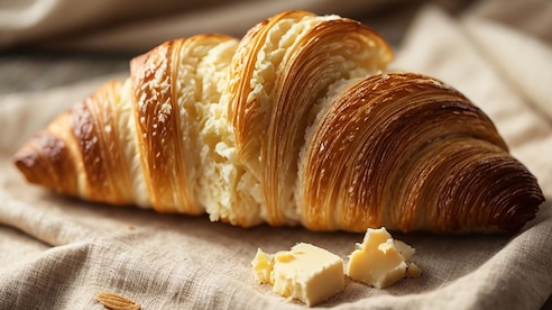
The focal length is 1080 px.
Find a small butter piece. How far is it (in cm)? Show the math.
Pixel: (301, 273)
Opposite edges: (251, 264), (342, 279)
Span in the image = √((342 - 251)² + (279 - 264)²) = 92 px
Real span ≈ 2.5 cm
Depth = focal length × real span / span in the image = 1080 × 2.5 / 92 = 29.3 cm
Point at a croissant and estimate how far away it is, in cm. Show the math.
Pixel: (287, 137)
Opposite edges: (27, 142), (534, 178)
Span in the image = √((534 - 27)² + (178 - 142)²) = 508 px
Real span ≈ 15.1 cm
Depth = focal length × real span / span in the image = 1080 × 15.1 / 508 = 32.1 cm
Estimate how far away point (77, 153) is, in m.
0.349
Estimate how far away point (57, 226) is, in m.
0.332
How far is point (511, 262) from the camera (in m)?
0.292
